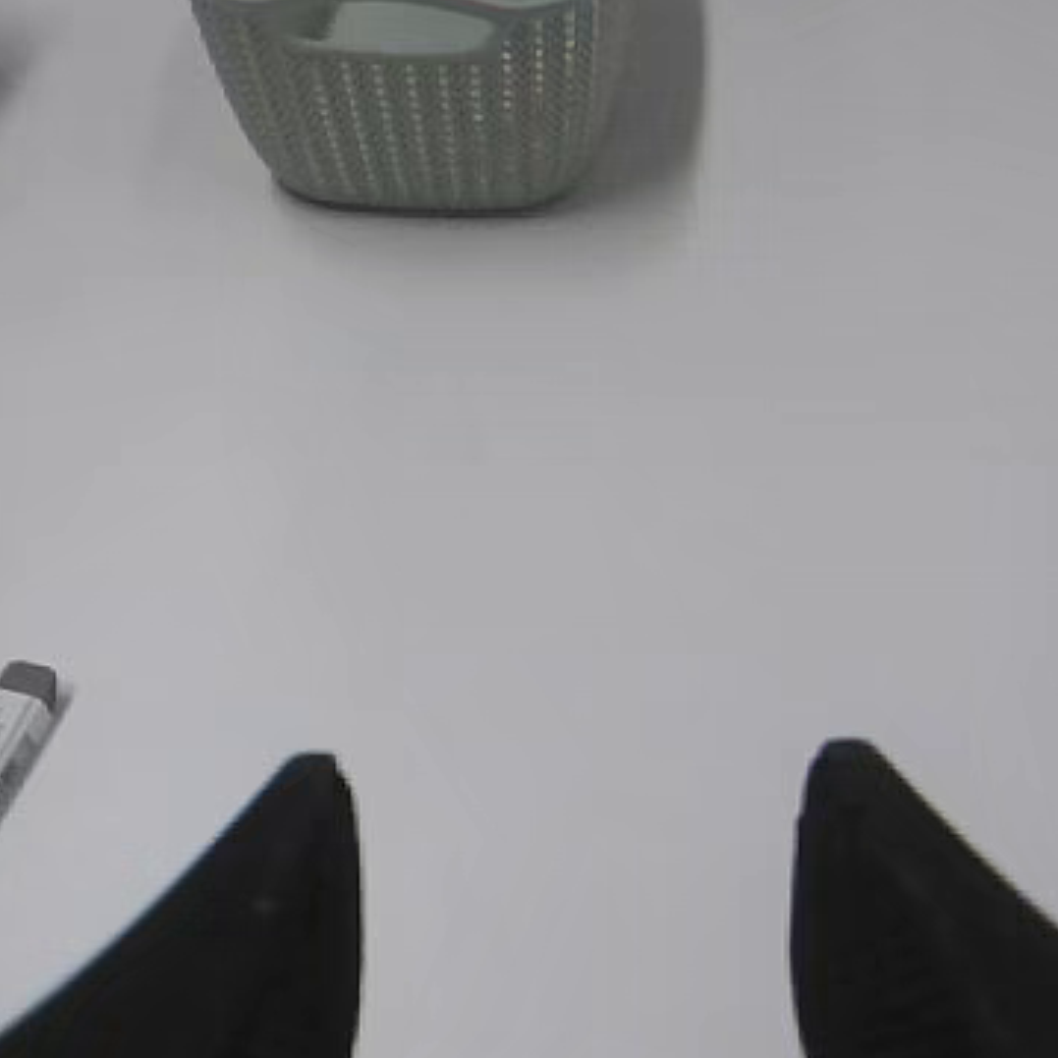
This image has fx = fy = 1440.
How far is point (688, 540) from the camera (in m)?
0.439
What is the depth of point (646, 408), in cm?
47.4
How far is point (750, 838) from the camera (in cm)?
37.8
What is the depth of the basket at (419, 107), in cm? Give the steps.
Physical span ≈ 13.8 cm
Opposite edges: (210, 57), (620, 57)
Span in pixels = 620 - 210 = 410 px
Depth = focal length × physical span / span in pixels = 1440 × 13.8 / 410 = 48.5 cm
